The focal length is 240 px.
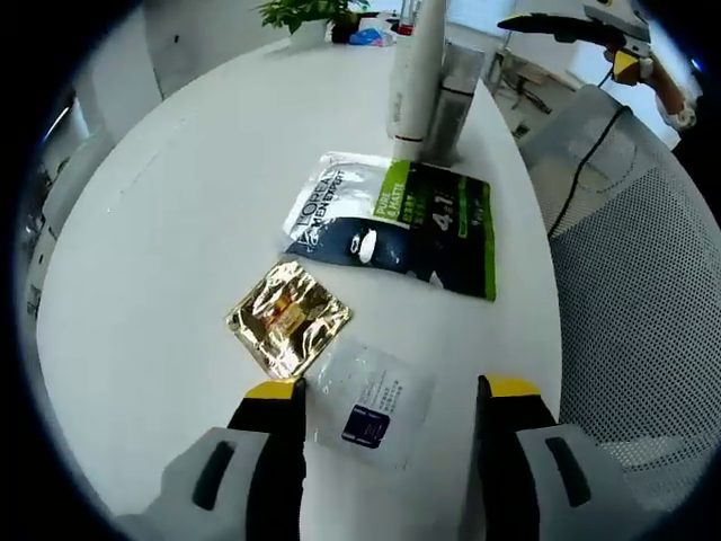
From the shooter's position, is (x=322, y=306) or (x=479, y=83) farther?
(x=479, y=83)

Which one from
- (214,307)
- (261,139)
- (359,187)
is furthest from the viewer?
(261,139)

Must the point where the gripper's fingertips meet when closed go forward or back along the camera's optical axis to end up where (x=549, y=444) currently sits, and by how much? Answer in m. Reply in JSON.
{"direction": "back", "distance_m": 0.077}

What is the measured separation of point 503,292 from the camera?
156 millimetres

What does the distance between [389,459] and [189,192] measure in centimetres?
29.3

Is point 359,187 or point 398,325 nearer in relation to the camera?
point 398,325

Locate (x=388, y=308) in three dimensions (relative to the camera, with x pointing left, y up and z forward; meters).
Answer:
(-0.003, -0.019, 0.144)

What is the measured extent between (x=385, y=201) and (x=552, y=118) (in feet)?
0.885

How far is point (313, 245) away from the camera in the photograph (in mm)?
156

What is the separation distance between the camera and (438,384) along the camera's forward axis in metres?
0.126

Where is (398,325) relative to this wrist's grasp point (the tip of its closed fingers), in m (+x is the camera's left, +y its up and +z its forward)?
(-0.011, 0.022, 0.016)

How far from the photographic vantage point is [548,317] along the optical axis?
5.90 inches

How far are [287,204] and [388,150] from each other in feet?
0.368

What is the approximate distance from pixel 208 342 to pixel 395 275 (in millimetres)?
135

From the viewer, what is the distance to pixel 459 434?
113 mm

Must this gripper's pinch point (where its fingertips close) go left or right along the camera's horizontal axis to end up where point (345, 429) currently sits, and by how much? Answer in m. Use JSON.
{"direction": "left", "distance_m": 0.019}

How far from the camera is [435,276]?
0.154 m

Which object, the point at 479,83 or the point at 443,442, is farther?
the point at 479,83

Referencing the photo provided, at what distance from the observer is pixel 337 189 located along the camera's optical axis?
0.590 ft

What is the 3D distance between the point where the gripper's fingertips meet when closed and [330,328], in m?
0.037

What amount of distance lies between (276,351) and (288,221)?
0.311 feet

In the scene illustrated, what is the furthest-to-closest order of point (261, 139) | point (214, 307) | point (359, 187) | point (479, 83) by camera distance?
1. point (479, 83)
2. point (261, 139)
3. point (359, 187)
4. point (214, 307)

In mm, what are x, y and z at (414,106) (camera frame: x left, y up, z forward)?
(-23, 127, 144)

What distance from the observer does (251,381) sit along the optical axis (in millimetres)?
117

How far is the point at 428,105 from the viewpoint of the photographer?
0.145m

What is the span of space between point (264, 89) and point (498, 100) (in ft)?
6.316

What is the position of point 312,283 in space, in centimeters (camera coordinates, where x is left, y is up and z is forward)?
(4.5, -0.4, 14.7)
